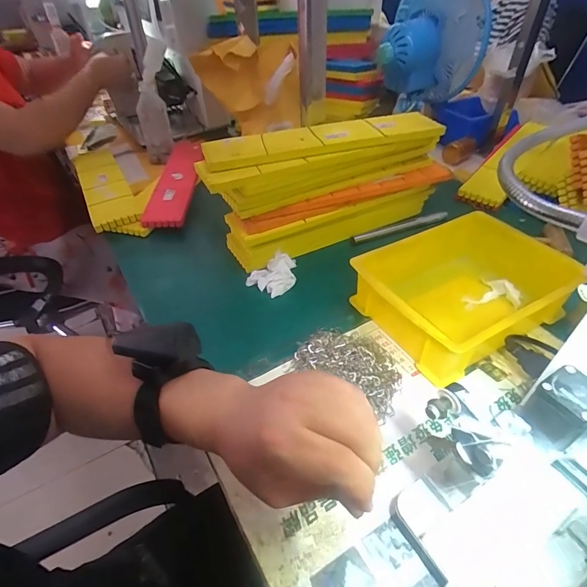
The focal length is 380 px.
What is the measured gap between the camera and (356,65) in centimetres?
79.0

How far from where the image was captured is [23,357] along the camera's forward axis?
33.0 centimetres

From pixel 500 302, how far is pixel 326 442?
1.304 ft

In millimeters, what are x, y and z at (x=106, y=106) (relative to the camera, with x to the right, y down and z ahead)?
(-513, -511, 1050)

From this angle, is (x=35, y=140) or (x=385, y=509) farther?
(x=35, y=140)

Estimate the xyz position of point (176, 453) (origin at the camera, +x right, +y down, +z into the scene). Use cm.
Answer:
(-34.8, 47.9, 110.7)

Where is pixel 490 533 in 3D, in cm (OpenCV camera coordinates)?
(15.5, 18.8, 28.8)

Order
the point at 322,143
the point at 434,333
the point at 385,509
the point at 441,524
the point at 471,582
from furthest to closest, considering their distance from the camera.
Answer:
the point at 322,143 > the point at 434,333 > the point at 385,509 > the point at 441,524 > the point at 471,582

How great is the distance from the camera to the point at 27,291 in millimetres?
1017

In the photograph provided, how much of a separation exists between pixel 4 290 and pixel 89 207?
1.745 ft

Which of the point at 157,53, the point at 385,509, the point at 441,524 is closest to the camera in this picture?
the point at 441,524

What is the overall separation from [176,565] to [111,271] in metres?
0.830

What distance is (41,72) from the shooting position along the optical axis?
1112 millimetres

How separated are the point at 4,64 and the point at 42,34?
28.26 inches

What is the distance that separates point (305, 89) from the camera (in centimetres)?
59.5

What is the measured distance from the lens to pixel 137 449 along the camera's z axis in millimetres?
1106

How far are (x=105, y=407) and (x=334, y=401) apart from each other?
0.687 feet

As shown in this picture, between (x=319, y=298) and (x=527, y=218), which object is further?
(x=527, y=218)

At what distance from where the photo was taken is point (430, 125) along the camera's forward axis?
0.545 metres

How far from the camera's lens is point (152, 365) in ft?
0.991

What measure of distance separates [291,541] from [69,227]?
987 mm

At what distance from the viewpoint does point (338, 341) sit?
1.517 ft
